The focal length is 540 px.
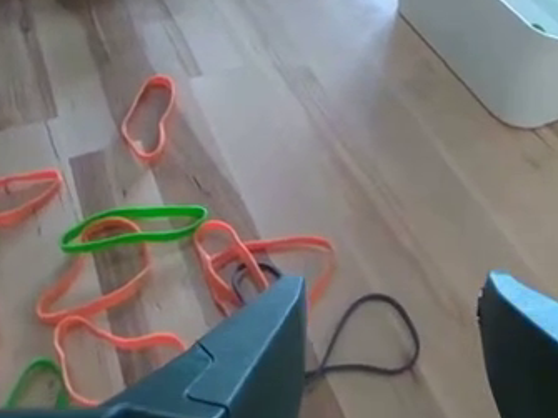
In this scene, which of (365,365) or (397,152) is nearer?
(365,365)

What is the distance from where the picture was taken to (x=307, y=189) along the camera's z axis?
1.097 feet

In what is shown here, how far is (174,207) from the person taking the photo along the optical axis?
0.322 meters

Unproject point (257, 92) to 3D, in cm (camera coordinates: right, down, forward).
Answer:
(-1.4, -8.3, 38.9)

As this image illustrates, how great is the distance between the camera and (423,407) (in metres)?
0.251

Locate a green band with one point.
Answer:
(132, 228)

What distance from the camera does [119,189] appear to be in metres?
0.336

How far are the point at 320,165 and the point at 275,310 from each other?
26.6 centimetres

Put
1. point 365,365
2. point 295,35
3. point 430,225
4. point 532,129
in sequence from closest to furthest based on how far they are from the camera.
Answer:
point 365,365
point 430,225
point 532,129
point 295,35

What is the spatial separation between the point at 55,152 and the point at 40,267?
0.084 m

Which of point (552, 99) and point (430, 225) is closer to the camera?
point (430, 225)

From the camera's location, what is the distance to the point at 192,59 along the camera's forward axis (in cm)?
41.3

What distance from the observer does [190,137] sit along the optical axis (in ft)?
1.188

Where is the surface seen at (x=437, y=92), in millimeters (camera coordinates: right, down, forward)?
(118, -87, 389)

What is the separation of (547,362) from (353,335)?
0.207m

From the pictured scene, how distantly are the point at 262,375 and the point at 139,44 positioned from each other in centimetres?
39.7

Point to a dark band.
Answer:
(363, 332)

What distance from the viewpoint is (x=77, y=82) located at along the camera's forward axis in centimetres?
39.6

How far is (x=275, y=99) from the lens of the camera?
0.385 m
